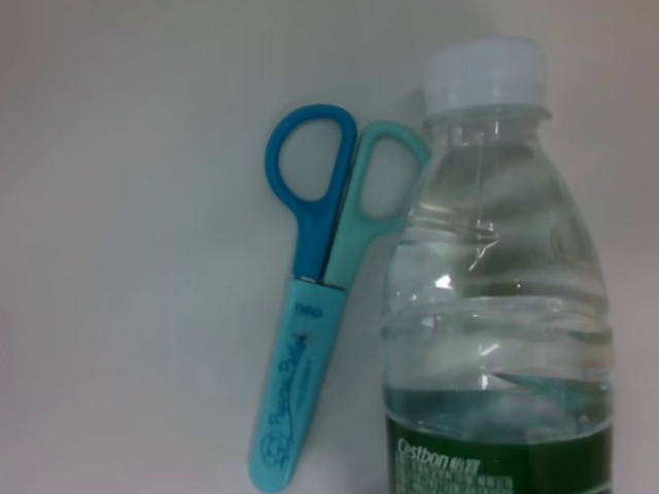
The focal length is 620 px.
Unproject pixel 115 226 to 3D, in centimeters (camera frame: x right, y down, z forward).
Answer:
(-7.1, -0.7, 20.2)

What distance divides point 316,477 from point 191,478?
0.041m

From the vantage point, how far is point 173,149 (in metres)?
0.201

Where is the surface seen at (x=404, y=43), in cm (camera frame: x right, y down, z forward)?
(2.1, -6.5, 19.8)

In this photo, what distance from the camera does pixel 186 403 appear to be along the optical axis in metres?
0.203

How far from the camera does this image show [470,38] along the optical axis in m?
0.198

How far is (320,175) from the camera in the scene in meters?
0.200

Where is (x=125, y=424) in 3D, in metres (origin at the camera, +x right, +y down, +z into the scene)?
(-0.068, 0.057, 0.204)

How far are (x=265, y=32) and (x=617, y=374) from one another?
155 mm

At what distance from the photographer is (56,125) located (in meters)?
0.202

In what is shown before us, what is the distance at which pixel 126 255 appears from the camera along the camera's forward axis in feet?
0.665

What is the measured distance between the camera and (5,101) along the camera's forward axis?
0.203 meters

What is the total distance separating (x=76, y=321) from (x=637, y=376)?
7.07 inches

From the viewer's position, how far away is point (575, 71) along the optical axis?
0.197 metres

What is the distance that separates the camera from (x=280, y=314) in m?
0.201

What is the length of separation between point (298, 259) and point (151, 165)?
0.056m

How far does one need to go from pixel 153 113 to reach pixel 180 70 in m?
0.016

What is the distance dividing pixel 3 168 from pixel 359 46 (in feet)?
0.397
